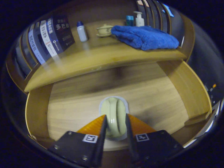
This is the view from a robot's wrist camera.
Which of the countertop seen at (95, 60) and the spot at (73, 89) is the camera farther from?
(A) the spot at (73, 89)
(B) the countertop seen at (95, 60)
A
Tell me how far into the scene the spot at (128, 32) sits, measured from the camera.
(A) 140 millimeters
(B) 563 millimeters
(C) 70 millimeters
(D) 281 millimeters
A
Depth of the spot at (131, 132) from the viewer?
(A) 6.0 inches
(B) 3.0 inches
B
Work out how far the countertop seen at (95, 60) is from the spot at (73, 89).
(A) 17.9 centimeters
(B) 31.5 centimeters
A
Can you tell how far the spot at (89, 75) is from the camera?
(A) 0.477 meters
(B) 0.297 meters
B
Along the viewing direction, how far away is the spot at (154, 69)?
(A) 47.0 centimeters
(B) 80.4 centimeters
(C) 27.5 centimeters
C
